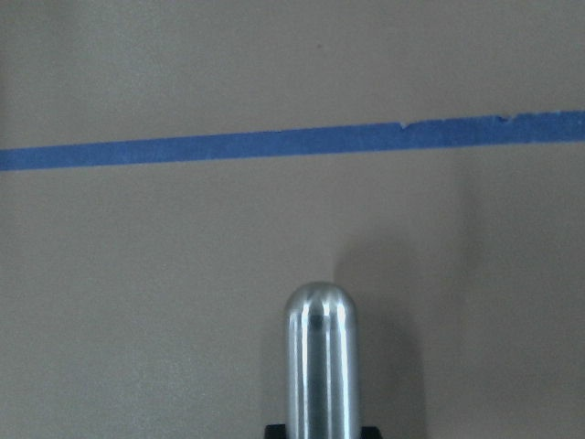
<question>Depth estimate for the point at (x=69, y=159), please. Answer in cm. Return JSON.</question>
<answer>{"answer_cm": 18.8}</answer>
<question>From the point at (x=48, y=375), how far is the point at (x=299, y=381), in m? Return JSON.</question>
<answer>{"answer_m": 0.136}</answer>
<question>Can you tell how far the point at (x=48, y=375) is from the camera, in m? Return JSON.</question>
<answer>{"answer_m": 0.199}</answer>
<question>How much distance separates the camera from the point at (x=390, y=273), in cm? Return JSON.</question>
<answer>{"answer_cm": 15.3}</answer>
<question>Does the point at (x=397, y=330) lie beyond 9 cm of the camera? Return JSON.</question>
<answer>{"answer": true}</answer>
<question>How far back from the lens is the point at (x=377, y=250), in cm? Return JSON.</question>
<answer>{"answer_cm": 15.4}</answer>
